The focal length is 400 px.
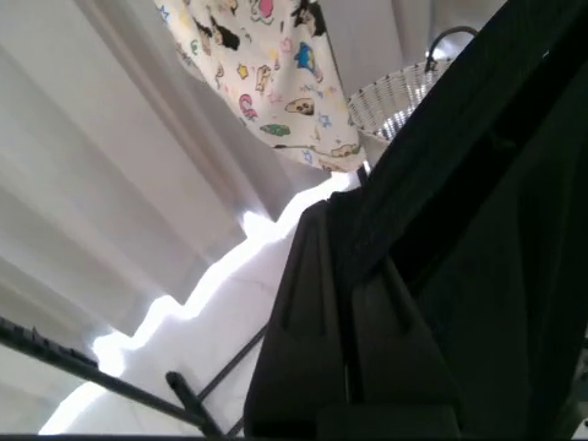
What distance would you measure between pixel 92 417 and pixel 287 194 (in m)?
0.922

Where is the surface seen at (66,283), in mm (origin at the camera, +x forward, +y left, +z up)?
(1063, 611, -170)

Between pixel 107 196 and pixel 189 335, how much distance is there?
1.576ft

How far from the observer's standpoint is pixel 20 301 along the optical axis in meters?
1.004

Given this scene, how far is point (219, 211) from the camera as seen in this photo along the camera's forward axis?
1304 mm

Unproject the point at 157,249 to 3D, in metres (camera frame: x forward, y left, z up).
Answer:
(1.204, 0.414, -0.088)

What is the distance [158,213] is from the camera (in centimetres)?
115.0

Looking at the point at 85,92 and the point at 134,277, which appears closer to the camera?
the point at 85,92

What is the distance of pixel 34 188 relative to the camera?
902 millimetres

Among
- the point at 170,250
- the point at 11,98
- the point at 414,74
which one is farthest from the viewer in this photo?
the point at 170,250

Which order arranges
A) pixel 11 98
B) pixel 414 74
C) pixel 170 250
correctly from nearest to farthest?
pixel 11 98 < pixel 414 74 < pixel 170 250

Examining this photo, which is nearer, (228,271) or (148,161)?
(148,161)

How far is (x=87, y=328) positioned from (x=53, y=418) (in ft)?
0.893

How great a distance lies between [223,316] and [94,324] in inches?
15.00

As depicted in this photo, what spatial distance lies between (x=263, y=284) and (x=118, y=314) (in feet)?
1.502

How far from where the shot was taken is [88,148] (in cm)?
93.9

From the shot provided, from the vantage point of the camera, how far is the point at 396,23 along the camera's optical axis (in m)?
1.427

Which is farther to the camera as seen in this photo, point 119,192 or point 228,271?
point 228,271

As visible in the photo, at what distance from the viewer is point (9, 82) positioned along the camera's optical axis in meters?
0.777

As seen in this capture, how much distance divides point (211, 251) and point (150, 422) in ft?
1.759

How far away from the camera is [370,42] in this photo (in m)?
1.376

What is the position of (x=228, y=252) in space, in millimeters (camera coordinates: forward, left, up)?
(1361, 225, -112)

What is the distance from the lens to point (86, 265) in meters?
1.075
